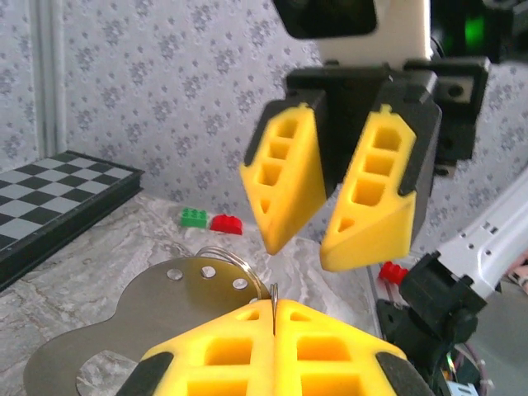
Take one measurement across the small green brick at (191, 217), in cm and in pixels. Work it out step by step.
True span ≈ 5.1 cm
Opposite edges: (180, 216), (207, 219)
Span in pixels = √((207 − 180)² + (219 − 216)²) = 27 px
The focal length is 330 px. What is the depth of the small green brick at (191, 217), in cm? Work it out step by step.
Depth = focal length × true span / span in pixels = 330 × 5.1 / 27 = 62.3 cm
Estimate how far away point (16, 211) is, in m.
0.466
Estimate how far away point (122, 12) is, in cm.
62.6
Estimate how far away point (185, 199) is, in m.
0.766
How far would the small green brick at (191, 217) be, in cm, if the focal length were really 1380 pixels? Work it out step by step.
Depth = focal length × true span / span in pixels = 1380 × 5.1 / 27 = 260.7 cm
